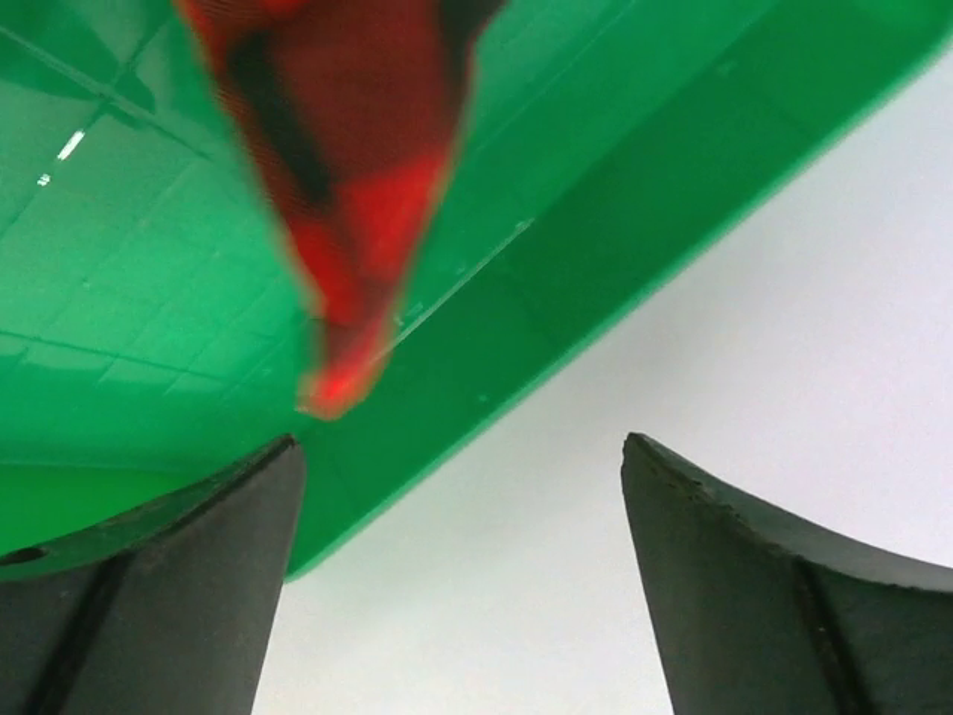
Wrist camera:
With sorted(objs, key=lambda o: -o.x), would the green tray at pixel (633, 125) appear after or before a detection at the image's centre column?
Answer:
before
To push the green tray at pixel (633, 125) aside, should the gripper travel along the left or right part of the frame?
Answer:
right
